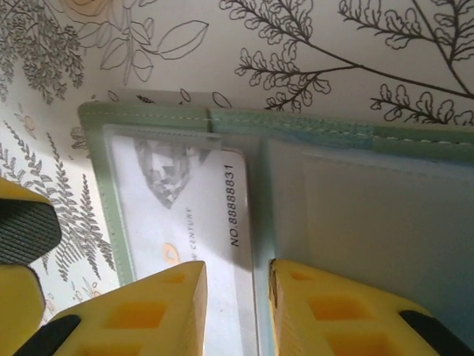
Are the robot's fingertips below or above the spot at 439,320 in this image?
above
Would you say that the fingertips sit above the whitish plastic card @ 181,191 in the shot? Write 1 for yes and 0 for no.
0
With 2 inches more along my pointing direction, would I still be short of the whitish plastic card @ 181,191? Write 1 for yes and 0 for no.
0
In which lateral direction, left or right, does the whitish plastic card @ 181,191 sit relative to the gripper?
left
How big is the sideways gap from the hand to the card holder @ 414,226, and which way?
right 37 millimetres
